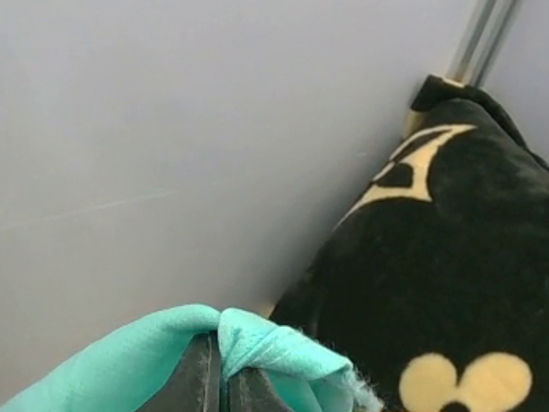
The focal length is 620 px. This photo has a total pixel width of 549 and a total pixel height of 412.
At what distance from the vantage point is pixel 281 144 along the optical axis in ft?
1.984

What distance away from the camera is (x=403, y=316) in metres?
0.504

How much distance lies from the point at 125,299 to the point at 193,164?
15.5 cm

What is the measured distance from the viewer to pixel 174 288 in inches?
24.93

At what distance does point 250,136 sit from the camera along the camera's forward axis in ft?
1.883

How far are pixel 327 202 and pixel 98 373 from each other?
578 millimetres

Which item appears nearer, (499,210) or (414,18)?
(499,210)

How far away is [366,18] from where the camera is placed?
0.578m

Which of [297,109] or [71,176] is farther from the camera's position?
[297,109]

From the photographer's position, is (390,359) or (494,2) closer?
(390,359)

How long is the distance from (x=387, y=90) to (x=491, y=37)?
0.119m

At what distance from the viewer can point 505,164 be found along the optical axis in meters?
0.567

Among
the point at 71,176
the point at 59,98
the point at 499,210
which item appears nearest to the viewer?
the point at 59,98

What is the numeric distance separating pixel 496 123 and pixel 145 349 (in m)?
0.577

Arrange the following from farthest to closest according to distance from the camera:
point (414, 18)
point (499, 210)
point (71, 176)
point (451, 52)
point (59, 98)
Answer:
point (451, 52) → point (414, 18) → point (499, 210) → point (71, 176) → point (59, 98)

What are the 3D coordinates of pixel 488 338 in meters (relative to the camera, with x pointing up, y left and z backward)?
(-0.098, -0.158, -0.458)

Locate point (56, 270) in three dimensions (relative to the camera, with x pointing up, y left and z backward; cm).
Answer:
(-5.6, 19.1, -52.4)

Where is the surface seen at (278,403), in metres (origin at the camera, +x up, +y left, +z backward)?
(-0.033, -0.001, -0.099)

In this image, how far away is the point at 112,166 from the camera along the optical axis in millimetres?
499

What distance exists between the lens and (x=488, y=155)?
0.577 meters

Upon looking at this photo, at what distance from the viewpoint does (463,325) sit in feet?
1.549

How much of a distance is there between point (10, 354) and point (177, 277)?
0.179 metres

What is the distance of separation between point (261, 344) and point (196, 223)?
478mm
